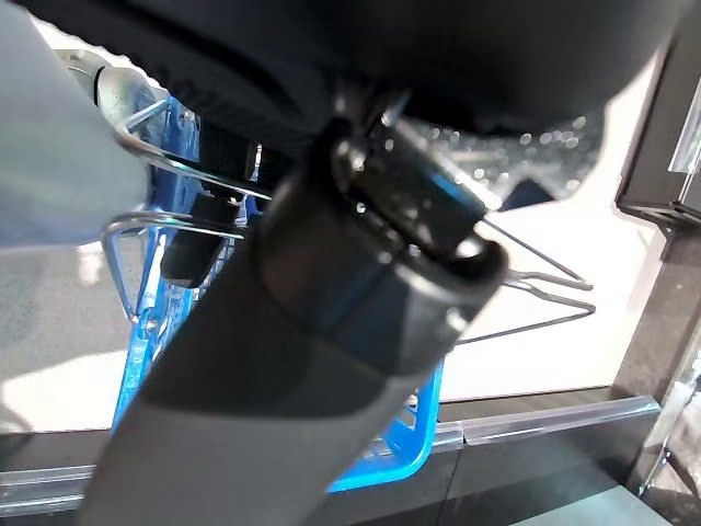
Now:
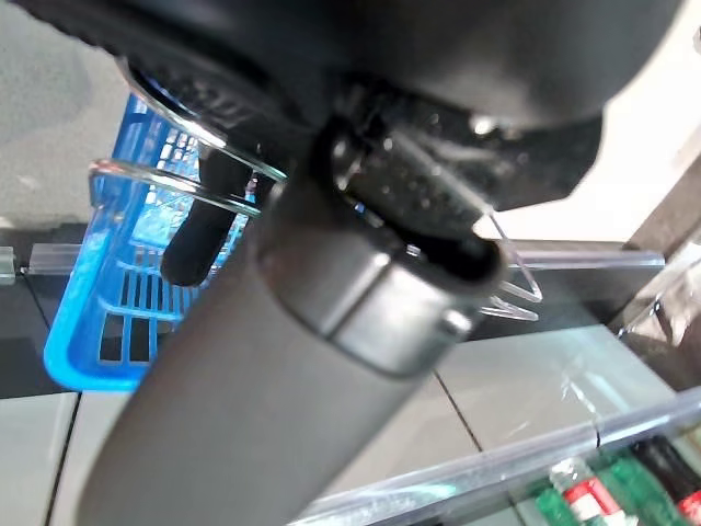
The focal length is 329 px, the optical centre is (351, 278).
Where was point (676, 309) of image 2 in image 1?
[689, 456]
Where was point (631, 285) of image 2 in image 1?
[636, 434]
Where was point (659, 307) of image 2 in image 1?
[671, 454]
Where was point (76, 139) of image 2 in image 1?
[13, 346]
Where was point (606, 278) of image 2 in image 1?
[609, 432]
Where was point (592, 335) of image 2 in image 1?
[613, 500]
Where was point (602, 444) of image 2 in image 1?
out of view
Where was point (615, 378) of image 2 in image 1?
out of view
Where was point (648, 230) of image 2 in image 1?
[630, 372]
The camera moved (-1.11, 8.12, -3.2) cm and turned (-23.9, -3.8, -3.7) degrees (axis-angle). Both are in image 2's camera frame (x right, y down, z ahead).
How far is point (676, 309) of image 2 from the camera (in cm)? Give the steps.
Match in image 1: (689, 456)
Lens distortion: too large to triangulate
Depth by eye: about 119.6 cm
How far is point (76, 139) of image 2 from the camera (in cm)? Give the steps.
Match in image 1: (13, 346)
Lens distortion: small
With the camera's turn undone = (13, 346) rotated by (23.9, 3.8, 3.7) degrees = (51, 186)
Disparity in y = 186 - 139 = 47 px
Pixels from centre = 186 - 278 = -92 px
Depth = (focal length * move down - pixels from centre * move ahead) / disparity = (329 * 8.12 - (-92) * (-3.2)) / 47 = (2671.48 - 294.4) / 47 = 2377.08 / 47 = 50.6 cm
